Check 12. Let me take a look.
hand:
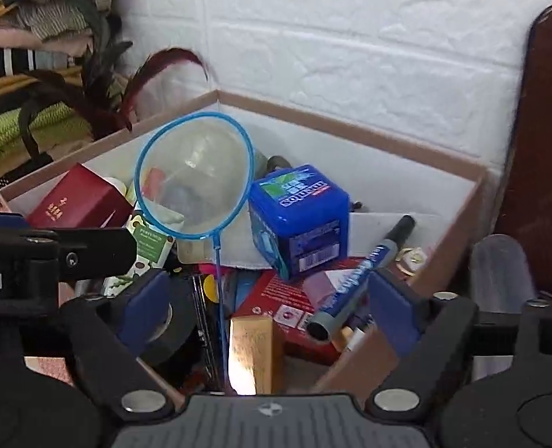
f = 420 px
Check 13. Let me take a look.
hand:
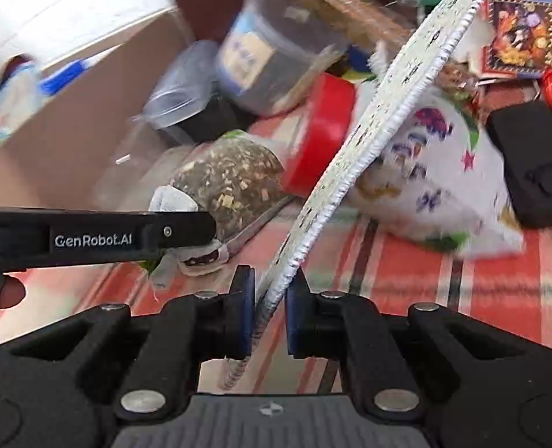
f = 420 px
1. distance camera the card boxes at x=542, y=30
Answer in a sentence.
The card boxes at x=542, y=30 lie at roughly 21.6cm from the camera.
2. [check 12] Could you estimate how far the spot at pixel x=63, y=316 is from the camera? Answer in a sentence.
The spot at pixel x=63, y=316 has a depth from the camera of 8.6cm.
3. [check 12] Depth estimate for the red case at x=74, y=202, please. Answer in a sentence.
The estimated depth of the red case at x=74, y=202 from the camera is 30.3cm.
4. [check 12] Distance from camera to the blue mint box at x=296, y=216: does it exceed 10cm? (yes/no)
Yes.
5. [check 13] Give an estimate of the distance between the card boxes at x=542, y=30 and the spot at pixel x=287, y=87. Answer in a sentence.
The straight-line distance between the card boxes at x=542, y=30 and the spot at pixel x=287, y=87 is 20.2cm.
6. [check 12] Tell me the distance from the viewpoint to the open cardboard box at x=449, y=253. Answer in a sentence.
The depth at the open cardboard box at x=449, y=253 is 26.0cm.
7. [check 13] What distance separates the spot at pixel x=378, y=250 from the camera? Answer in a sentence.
The camera sees the spot at pixel x=378, y=250 at a depth of 22.3cm.
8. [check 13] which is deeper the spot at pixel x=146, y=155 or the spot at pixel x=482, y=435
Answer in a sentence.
Of the spot at pixel x=146, y=155 and the spot at pixel x=482, y=435, the one sitting further away is the spot at pixel x=146, y=155.
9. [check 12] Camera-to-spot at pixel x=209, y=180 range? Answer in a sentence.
The spot at pixel x=209, y=180 is at a depth of 31.1cm.
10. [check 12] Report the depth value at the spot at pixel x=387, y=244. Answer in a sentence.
In camera coordinates, the spot at pixel x=387, y=244 has a depth of 29.2cm.
